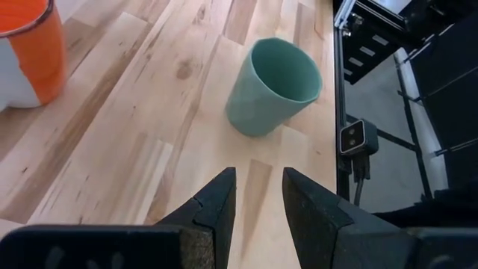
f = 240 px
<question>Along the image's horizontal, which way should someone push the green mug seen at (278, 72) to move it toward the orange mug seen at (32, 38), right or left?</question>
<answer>Left.</answer>
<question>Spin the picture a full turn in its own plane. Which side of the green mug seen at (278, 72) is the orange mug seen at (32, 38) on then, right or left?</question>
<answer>Left.</answer>
